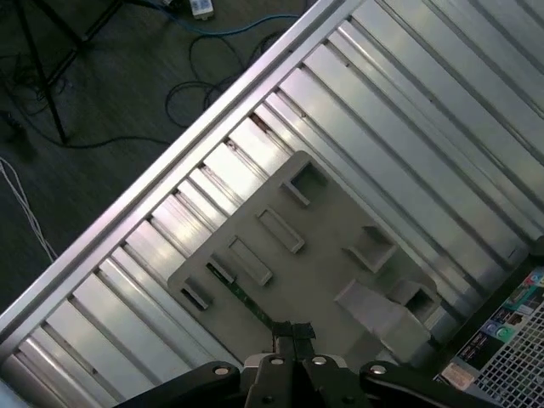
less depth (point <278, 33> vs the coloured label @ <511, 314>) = The coloured label @ <511, 314>
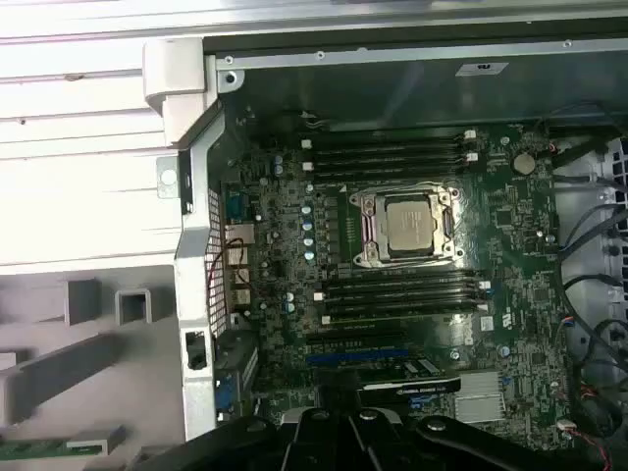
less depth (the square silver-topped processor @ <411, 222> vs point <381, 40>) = Point <381, 40>
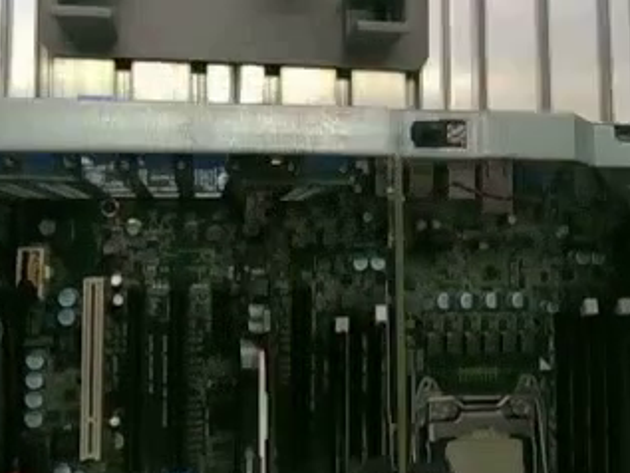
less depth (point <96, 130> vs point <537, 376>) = Point <96, 130>
